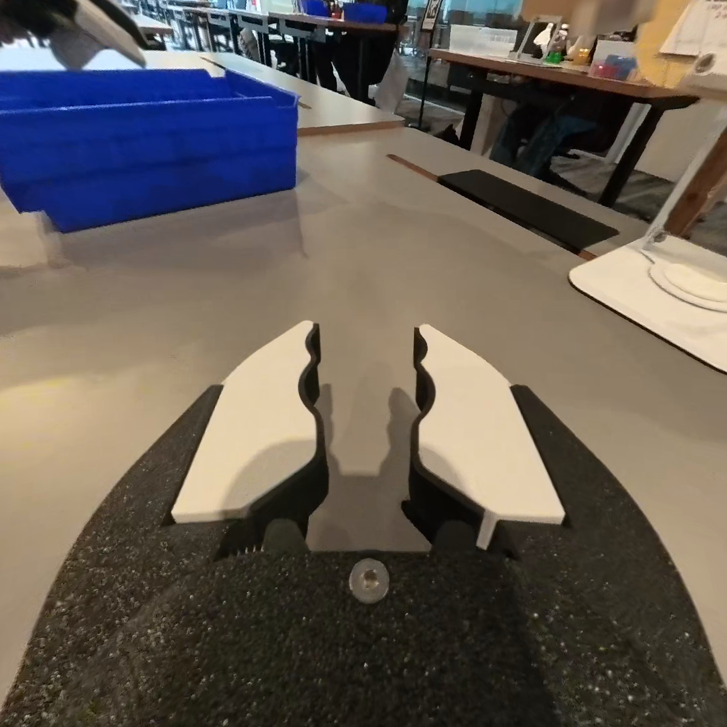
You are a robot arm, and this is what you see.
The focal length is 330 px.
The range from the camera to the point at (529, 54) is 157.7 cm.
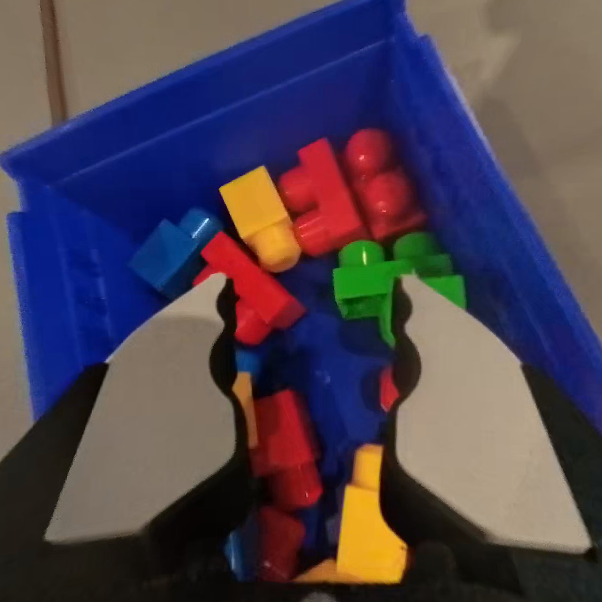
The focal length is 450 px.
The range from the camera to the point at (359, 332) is 26.7 cm.
